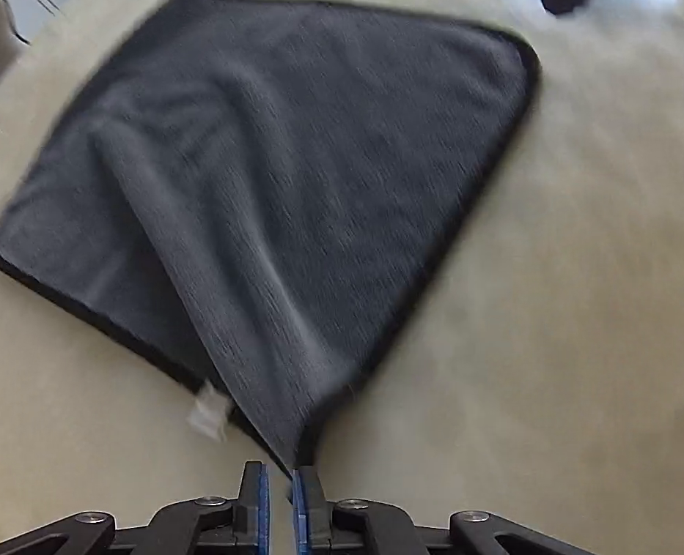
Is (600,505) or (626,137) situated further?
(626,137)

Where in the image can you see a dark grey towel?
(275,149)

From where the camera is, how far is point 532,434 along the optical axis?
0.517 ft

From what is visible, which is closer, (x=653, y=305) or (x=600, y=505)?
(x=600, y=505)

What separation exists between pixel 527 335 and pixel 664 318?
48mm

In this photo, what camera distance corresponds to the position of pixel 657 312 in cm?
15.8

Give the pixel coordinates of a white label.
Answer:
(209, 416)

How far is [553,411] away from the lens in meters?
0.16

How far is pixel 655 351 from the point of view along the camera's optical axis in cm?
15.4

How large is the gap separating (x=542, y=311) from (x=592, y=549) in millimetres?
78

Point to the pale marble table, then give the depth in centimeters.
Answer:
[604,332], 16.3 centimeters

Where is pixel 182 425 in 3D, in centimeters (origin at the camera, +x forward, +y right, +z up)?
(20.7, -6.4, -5.9)

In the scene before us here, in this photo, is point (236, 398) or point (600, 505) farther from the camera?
point (236, 398)

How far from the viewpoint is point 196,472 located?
0.638ft

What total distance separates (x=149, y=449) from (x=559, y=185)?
0.629 ft

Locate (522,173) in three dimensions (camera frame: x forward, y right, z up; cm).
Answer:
(20.1, 6.9, 4.1)

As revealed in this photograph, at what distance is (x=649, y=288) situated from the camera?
0.16 metres

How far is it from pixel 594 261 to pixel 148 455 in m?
0.19

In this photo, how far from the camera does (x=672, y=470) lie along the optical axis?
135 mm

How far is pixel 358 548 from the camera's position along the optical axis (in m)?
0.09
